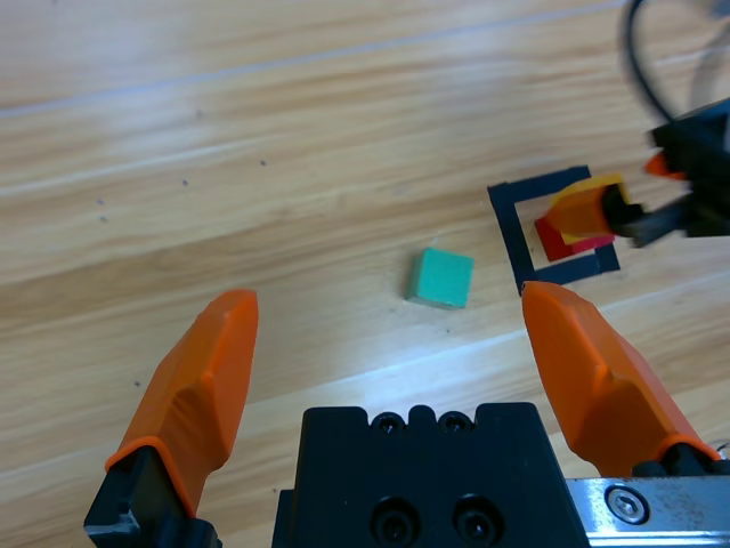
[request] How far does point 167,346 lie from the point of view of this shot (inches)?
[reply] Approximately 14.1in.
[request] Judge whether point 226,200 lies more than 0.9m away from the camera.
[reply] no
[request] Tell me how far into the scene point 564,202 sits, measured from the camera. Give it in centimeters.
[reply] 33.9cm from the camera.
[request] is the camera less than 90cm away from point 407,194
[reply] yes
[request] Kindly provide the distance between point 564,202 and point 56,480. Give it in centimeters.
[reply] About 43.9cm, straight-line.
